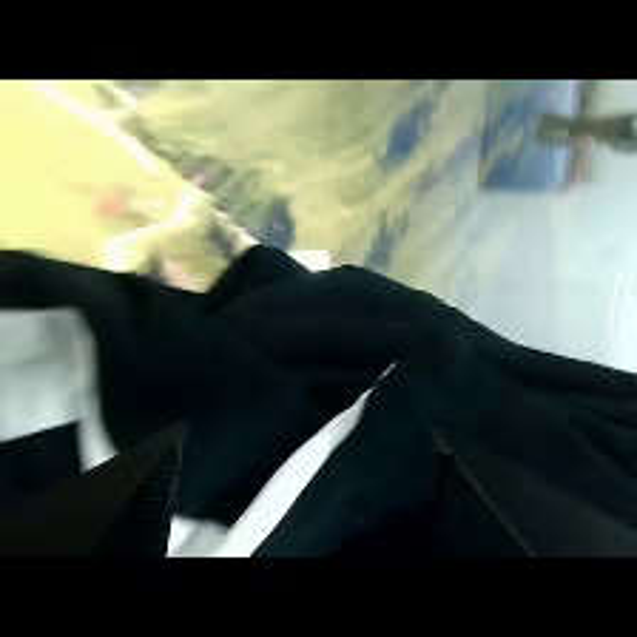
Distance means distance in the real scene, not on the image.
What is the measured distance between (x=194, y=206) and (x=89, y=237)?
67 mm

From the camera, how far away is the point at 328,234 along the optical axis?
464mm

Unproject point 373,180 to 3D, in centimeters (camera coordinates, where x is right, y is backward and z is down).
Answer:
(5.5, -49.2, -10.8)

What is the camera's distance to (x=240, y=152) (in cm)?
38.8

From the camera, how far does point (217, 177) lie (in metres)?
0.379

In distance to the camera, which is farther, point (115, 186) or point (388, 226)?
point (388, 226)

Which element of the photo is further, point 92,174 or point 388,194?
point 388,194

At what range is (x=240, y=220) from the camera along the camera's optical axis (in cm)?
39.8

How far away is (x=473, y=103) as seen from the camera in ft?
1.925

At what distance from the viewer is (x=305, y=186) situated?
0.434 meters

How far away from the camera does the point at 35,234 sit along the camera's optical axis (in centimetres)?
30.4

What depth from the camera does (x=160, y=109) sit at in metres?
0.344

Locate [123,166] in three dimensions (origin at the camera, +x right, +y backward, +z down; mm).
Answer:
(-84, -332, -80)

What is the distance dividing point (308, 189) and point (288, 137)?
0.037 meters

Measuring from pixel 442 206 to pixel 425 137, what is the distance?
0.215ft

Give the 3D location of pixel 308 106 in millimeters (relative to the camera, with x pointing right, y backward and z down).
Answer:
(7, -424, -139)

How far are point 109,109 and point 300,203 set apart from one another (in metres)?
0.146

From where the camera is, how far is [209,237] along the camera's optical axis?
382 mm

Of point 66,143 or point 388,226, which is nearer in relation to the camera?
point 66,143

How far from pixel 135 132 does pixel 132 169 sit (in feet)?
0.059
